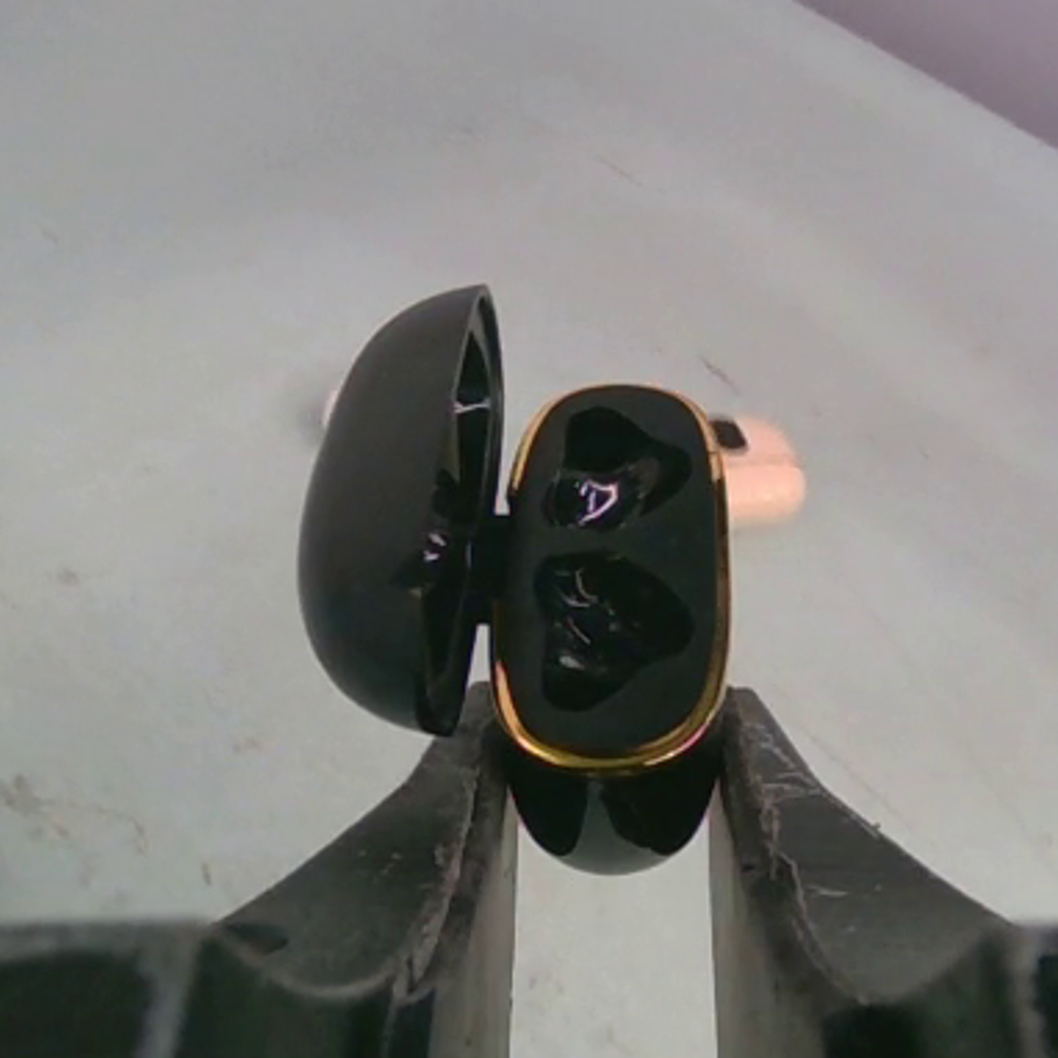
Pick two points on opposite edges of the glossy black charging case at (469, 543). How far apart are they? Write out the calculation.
True span ~ 4.3 cm
Endpoints: (317, 459), (724, 685)
Span in pixels = sqrt((724 - 317)**2 + (685 - 459)**2) = 466 px
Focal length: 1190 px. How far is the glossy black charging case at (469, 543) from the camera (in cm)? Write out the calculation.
Depth = focal length * true span / span in pixels = 1190 * 4.3 / 466 = 11.0 cm
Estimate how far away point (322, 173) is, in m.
0.495
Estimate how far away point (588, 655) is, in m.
0.114
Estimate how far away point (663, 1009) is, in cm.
29.1
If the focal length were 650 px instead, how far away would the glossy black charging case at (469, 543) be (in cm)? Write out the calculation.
Depth = focal length * true span / span in pixels = 650 * 4.3 / 466 = 6.0 cm
